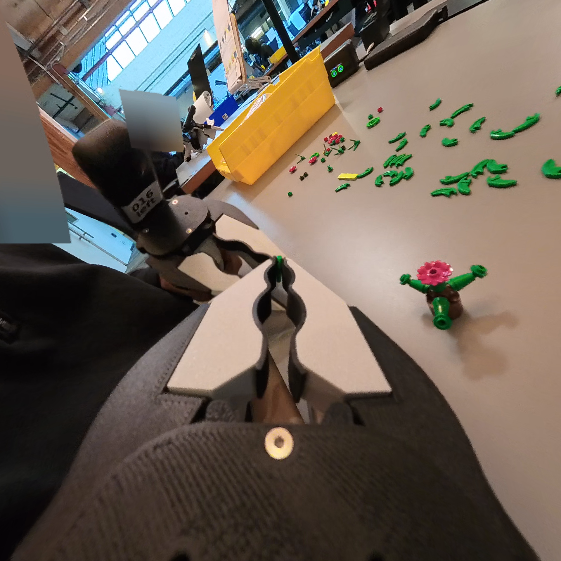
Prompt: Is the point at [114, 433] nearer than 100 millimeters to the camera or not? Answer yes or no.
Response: yes

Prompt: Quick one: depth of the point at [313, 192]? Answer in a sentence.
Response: From the lens, the point at [313, 192] is about 334 millimeters away.

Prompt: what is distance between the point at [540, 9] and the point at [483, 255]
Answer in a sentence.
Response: The Euclidean distance from the point at [540, 9] to the point at [483, 255] measures 359 millimeters.

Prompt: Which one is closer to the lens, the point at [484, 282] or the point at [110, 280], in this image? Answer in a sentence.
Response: Comparing the point at [484, 282] with the point at [110, 280], the nearer to the camera is the point at [484, 282].

